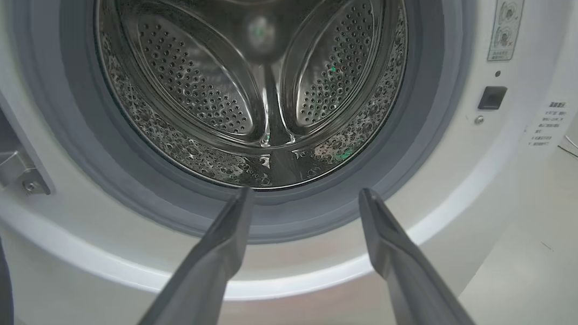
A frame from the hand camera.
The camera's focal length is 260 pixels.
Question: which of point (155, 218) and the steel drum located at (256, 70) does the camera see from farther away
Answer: The steel drum located at (256, 70).

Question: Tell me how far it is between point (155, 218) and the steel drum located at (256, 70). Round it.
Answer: Around 39 cm.

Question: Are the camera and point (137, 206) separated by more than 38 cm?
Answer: No.

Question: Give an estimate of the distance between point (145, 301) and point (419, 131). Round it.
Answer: Around 34 cm.

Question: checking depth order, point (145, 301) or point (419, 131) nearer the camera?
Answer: Point (419, 131).

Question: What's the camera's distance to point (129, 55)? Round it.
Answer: Around 53 cm.

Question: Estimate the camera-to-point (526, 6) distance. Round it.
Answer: Around 19 cm.

